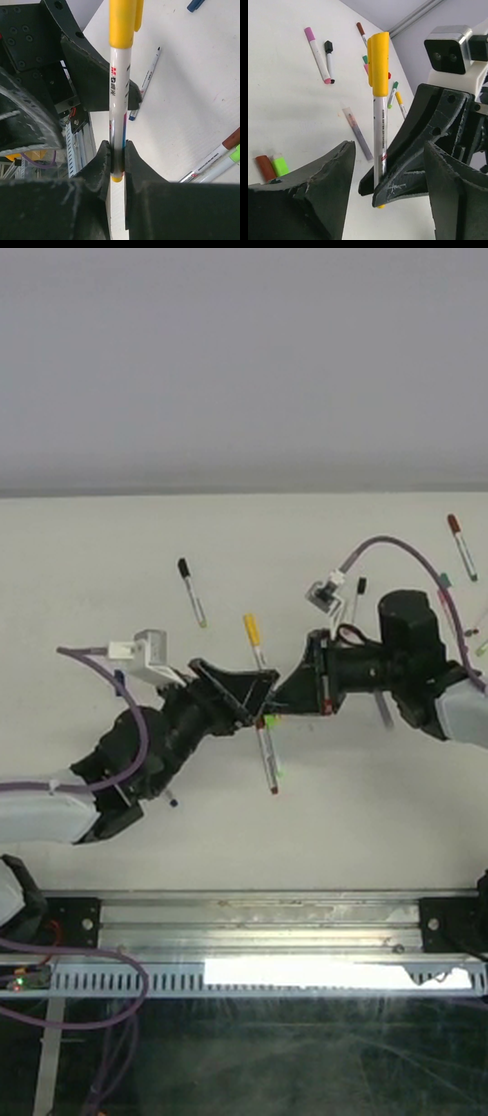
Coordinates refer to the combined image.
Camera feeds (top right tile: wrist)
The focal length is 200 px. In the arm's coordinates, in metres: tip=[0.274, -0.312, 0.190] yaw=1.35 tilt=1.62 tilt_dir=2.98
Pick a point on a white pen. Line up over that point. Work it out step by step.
White pen: at (379, 135)
Where the gripper would land: (383, 148)
Error right in the picture ≈ -0.012 m
Error up in the picture ≈ 0.002 m
Picture right, in the arm's axes = (cos(yaw), sin(yaw)) = (cos(1.35), sin(1.35)) = (0.219, 0.976)
Picture up, in the arm's axes = (-sin(yaw), cos(yaw)) = (-0.976, 0.219)
Move = error right × picture right + error up × picture up = -0.012 × (0.219, 0.976) + 0.002 × (-0.976, 0.219) = (-0.005, -0.011) m
Goal = tip + move = (0.274, -0.312) + (-0.005, -0.011) = (0.269, -0.323) m
Length of the move = √((-0.005)² + (-0.011)²) = 0.012 m
Lined up to begin with (within 0.02 m)? 0.012 < 0.02, so yes
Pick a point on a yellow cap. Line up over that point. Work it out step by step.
Yellow cap: at (377, 65)
Where the gripper would land: (383, 148)
Error right in the picture ≈ -0.047 m
Error up in the picture ≈ 0.025 m
Picture right, in the arm's axes = (cos(yaw), sin(yaw)) = (cos(1.35), sin(1.35)) = (0.219, 0.976)
Picture up, in the arm's axes = (-sin(yaw), cos(yaw)) = (-0.976, 0.219)
Move = error right × picture right + error up × picture up = -0.047 × (0.219, 0.976) + 0.025 × (-0.976, 0.219) = (-0.035, -0.040) m
Goal = tip + move = (0.274, -0.312) + (-0.035, -0.040) = (0.239, -0.352) m
Length of the move = √((-0.035)² + (-0.040)²) = 0.053 m
Lined up to begin with (within 0.02 m)? 0.053 ≥ 0.02, so no
